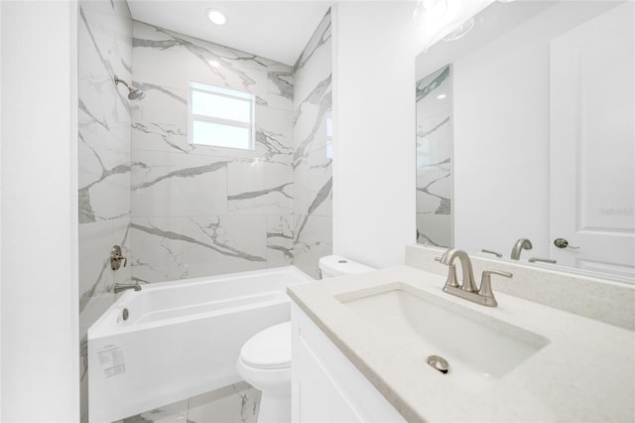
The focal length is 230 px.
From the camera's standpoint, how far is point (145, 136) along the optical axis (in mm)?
1940

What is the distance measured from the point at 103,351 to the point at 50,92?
4.13 ft

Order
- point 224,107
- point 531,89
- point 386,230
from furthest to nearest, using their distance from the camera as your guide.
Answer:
point 224,107
point 386,230
point 531,89

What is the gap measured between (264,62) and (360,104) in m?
1.54

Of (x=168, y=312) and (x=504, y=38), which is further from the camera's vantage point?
(x=168, y=312)

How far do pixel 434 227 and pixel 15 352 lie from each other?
1.87 meters

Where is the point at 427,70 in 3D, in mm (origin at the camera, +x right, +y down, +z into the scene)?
(492, -630, 1014)

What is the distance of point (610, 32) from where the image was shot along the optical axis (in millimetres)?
559

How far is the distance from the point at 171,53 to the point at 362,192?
2128 mm

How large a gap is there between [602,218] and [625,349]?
0.32m

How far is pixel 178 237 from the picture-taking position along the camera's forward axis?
6.77ft

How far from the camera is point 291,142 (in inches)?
99.4

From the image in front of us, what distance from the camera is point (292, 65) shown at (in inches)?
98.4

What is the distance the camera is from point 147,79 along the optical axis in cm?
195

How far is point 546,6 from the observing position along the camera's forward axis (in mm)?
666

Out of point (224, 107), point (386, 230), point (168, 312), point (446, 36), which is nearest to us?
point (446, 36)

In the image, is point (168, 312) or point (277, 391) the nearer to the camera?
point (277, 391)

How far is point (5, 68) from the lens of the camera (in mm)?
933

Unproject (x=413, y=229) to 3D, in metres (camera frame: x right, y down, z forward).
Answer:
(0.46, 0.09, 1.09)

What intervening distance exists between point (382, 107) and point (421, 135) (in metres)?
0.33

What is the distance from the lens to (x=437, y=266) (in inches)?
37.4

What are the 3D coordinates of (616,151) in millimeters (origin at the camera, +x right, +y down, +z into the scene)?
(727, -146, 549)
